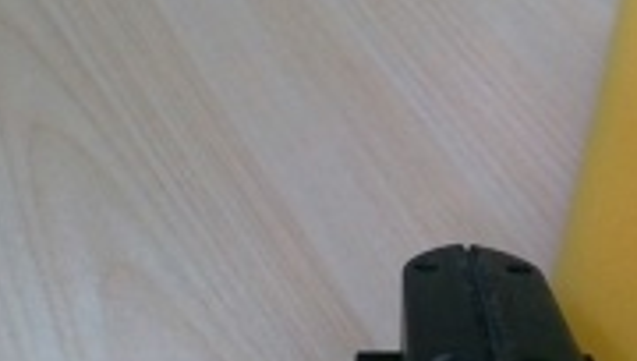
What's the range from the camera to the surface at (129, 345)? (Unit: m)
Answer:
0.153m
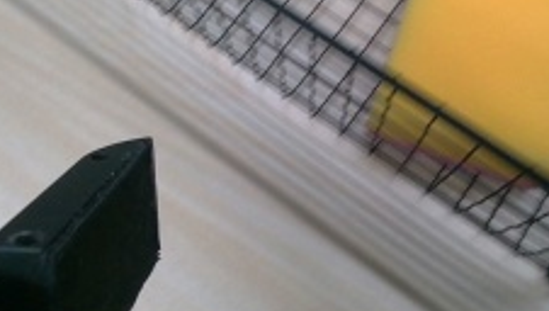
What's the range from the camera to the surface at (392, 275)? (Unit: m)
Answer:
0.194m
